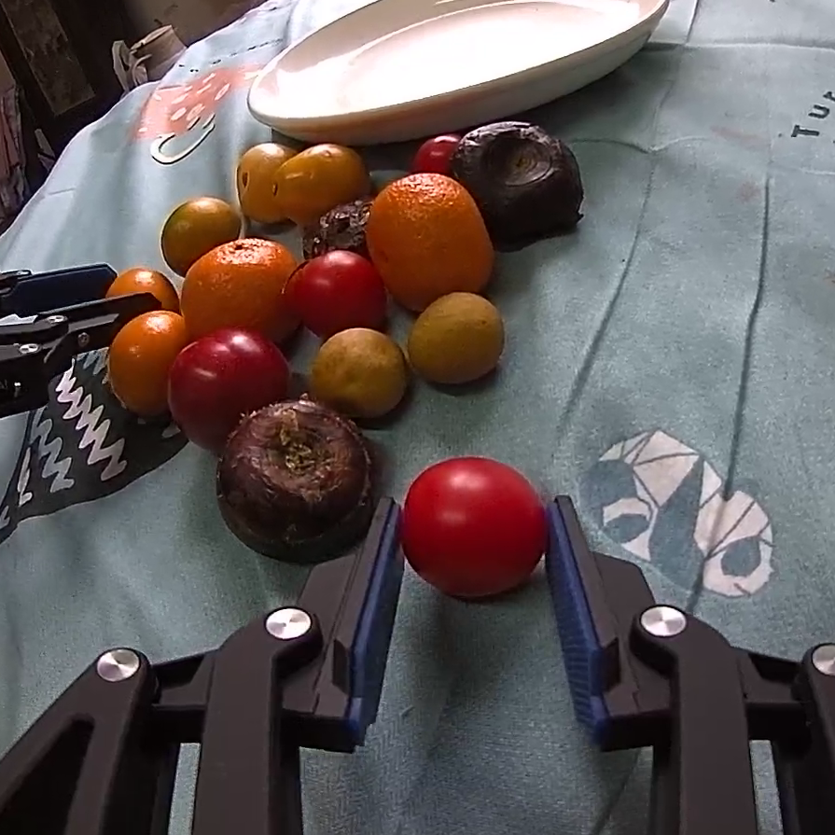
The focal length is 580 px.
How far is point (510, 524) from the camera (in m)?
0.110
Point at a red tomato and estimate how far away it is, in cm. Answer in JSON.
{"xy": [471, 517], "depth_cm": 10.9}
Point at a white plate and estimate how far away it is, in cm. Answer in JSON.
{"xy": [455, 53], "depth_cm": 31.9}
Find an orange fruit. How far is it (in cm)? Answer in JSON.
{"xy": [429, 247], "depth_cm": 16.9}
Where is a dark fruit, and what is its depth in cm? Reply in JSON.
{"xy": [295, 479], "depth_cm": 13.6}
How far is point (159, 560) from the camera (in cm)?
15.1
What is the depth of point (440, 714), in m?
0.108
